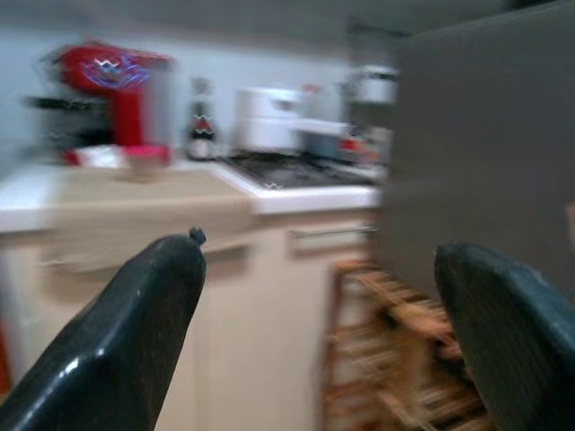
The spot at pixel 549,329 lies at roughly 2.4 inches from the camera.
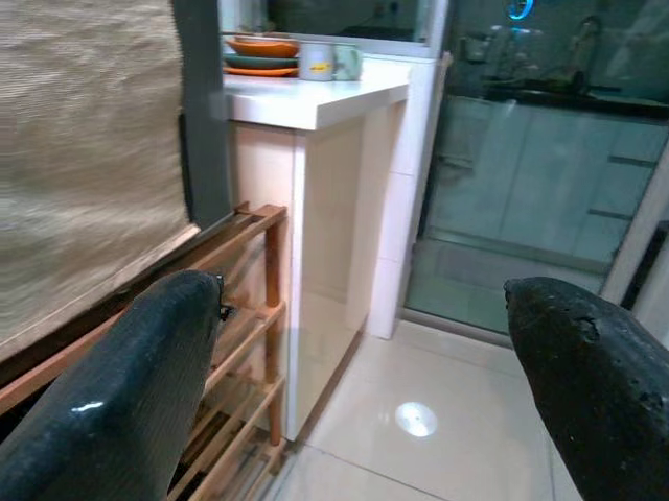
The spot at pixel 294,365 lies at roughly 32.4 inches from the camera.
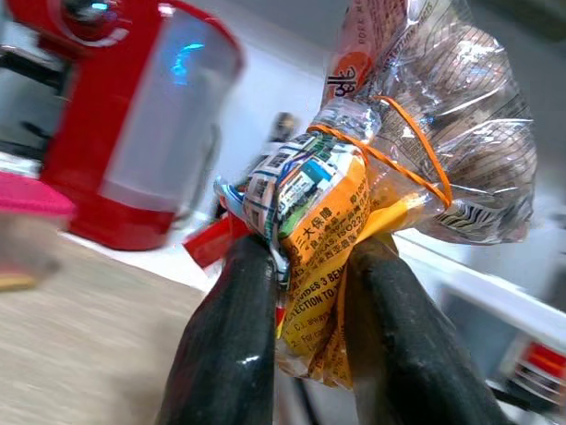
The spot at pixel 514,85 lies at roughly 3.9 inches from the camera.
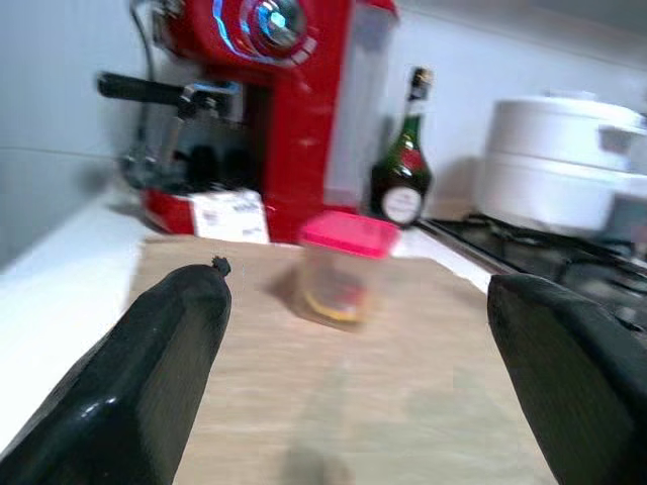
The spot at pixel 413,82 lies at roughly 23.2 inches from the camera.
